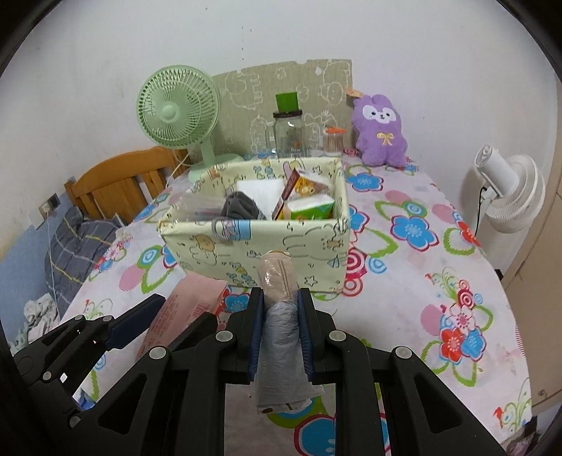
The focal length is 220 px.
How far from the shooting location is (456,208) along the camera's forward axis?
0.636 m

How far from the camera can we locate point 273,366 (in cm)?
9.6

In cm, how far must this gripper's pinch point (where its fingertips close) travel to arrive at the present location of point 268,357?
3.9

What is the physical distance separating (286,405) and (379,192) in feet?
1.275

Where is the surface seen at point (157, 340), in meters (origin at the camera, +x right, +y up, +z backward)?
(-0.082, -0.067, -0.118)

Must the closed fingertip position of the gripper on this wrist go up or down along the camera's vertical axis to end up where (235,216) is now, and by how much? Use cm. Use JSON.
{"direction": "up", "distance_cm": 6.4}

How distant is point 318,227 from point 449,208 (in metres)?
0.330

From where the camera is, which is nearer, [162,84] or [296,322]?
[296,322]

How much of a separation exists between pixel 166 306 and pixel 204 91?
44.1cm

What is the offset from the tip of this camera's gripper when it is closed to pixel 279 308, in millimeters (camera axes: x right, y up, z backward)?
(-1, 2, 23)

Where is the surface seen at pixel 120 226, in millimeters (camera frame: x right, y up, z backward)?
(-771, 70, -845)

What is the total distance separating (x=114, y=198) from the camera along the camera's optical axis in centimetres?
81.4

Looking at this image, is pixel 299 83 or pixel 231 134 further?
pixel 231 134

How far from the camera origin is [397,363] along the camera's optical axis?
0.060 metres

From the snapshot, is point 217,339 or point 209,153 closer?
point 217,339

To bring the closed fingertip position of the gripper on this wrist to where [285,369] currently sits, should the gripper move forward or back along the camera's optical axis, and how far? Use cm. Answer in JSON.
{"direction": "back", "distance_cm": 3.5}

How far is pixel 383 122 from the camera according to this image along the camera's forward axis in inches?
16.94

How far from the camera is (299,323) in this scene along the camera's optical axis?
0.104 meters

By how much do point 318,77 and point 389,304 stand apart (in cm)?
59.0

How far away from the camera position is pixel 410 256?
248 millimetres

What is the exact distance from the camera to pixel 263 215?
10.73 inches

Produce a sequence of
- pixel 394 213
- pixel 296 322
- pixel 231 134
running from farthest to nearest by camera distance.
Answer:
pixel 231 134 → pixel 394 213 → pixel 296 322

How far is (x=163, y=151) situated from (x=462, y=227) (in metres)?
0.856

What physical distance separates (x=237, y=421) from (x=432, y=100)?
2.700ft

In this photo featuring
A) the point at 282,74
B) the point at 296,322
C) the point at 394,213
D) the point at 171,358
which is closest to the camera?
the point at 171,358

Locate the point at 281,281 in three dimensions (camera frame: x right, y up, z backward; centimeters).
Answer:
(0.1, -2.2, -11.7)

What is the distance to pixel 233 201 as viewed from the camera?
0.796 ft
